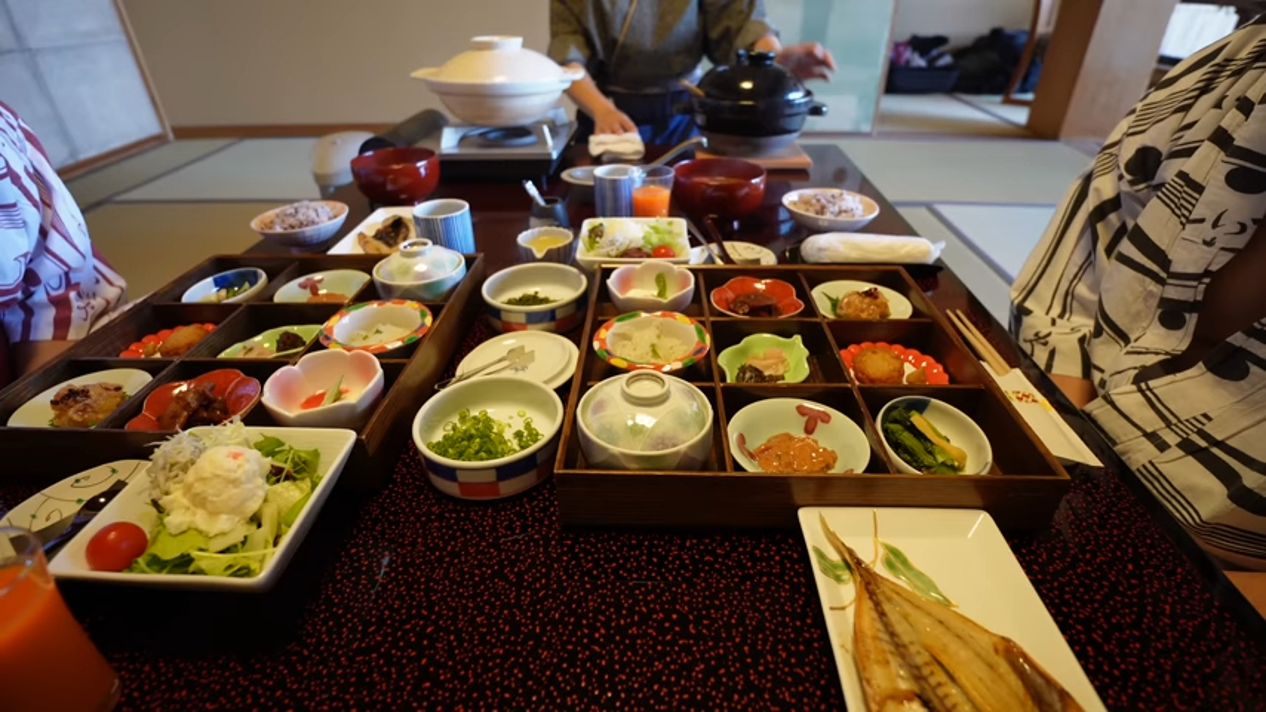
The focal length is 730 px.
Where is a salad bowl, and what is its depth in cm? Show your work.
Position in the image: (150, 519)
Edge pixels: (55, 576), (349, 454)
Span in pixels = √((349 - 55)² + (576 - 454)²) = 318 px
Physical span ≈ 20.1 cm
Distance = focal length × physical span / span in pixels = 730 × 20.1 / 318 = 46.1 cm
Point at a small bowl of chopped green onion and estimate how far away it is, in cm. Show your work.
Position in the image: (489, 436)
Edge pixels: (420, 453), (562, 419)
Span in pixels = √((562 - 420)² + (453 - 419)²) = 146 px
Physical span ≈ 11.1 cm
Distance = focal length × physical span / span in pixels = 730 × 11.1 / 146 = 55.5 cm
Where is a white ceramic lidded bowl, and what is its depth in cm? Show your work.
Position in the image: (498, 82)
Edge pixels: (411, 74), (581, 77)
Span in pixels = √((581 - 411)² + (77 - 74)²) = 170 px
Physical span ≈ 24.5 cm
Distance = focal length × physical span / span in pixels = 730 × 24.5 / 170 = 105.2 cm
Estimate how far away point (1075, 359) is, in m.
0.738
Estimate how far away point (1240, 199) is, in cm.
61.4
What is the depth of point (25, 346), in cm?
79.1
